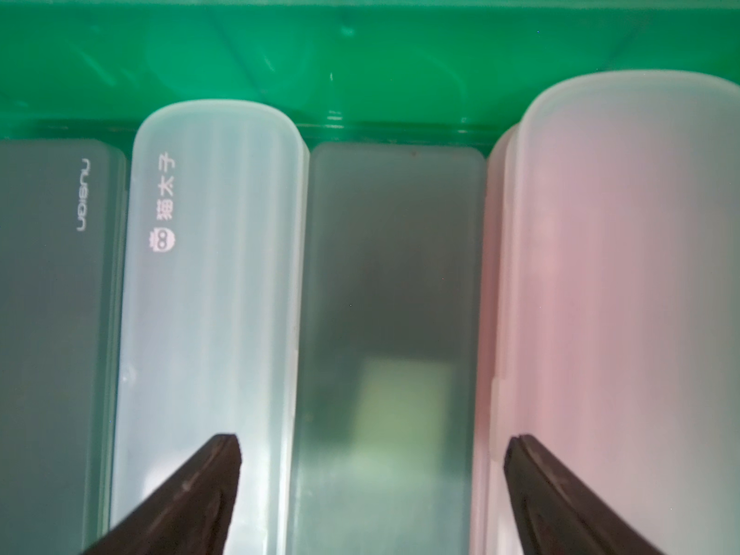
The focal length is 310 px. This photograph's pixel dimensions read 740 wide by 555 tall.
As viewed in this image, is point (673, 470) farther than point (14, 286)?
No

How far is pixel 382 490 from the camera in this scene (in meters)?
0.12

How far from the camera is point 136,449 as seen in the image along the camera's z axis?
0.13 m

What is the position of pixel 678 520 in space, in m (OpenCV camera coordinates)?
(0.096, 0.070, 0.092)

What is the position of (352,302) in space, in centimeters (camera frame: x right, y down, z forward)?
(-0.6, 0.9, 12.0)

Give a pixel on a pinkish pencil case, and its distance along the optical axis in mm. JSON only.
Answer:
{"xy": [633, 311], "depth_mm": 99}

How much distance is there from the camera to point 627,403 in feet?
0.32

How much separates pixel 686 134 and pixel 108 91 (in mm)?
225

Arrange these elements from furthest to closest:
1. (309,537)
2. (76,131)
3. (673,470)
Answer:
(76,131) → (309,537) → (673,470)

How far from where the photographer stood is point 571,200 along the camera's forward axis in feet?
0.34

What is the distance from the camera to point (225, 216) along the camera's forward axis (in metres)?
0.13

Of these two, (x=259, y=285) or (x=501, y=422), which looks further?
(x=259, y=285)

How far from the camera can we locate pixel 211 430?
0.415ft

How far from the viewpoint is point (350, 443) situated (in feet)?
0.39

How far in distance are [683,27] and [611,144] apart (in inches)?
1.28

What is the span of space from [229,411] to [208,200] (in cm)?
8.0

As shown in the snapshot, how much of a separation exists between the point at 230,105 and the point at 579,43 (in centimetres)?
13.0

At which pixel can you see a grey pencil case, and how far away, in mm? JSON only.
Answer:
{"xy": [392, 288], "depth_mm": 119}

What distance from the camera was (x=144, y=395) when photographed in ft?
0.42
